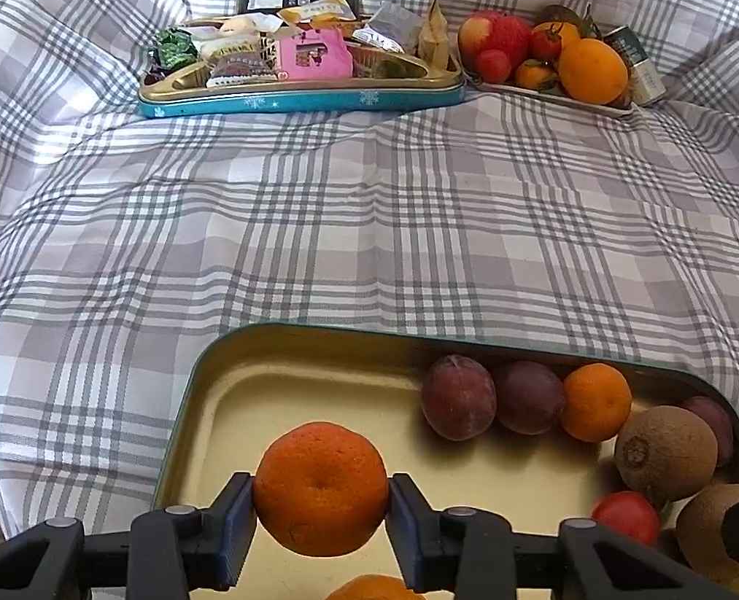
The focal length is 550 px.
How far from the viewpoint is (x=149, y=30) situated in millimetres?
522

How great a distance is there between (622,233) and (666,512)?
0.207 m

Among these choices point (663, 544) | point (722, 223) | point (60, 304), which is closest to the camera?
point (663, 544)

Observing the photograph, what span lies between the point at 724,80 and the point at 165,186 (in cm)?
59.3

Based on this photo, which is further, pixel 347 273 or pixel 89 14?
pixel 89 14

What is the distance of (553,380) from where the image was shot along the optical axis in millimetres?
272

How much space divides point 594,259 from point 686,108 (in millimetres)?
335

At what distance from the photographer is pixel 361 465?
13.6cm

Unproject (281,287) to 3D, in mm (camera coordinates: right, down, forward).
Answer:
(-51, -8, 317)

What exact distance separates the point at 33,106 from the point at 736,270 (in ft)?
1.956

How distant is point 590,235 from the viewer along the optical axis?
370 millimetres

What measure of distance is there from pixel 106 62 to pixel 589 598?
552 mm

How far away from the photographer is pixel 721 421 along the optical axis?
26.4cm

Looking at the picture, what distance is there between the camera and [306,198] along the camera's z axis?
0.377 meters

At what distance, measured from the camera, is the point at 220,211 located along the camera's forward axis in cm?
35.7

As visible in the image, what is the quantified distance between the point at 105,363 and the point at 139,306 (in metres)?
0.042

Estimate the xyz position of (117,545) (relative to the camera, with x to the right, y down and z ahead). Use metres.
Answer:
(-0.047, 0.045, 0.086)

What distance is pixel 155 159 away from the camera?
410 mm

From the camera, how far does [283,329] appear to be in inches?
10.74

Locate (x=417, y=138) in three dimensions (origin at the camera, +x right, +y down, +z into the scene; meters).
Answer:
(0.041, -0.136, 0.442)

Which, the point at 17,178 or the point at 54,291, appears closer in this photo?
the point at 54,291

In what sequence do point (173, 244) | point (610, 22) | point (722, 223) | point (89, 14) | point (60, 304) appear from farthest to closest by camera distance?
point (610, 22), point (89, 14), point (722, 223), point (173, 244), point (60, 304)

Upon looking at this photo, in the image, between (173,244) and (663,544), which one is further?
(173,244)
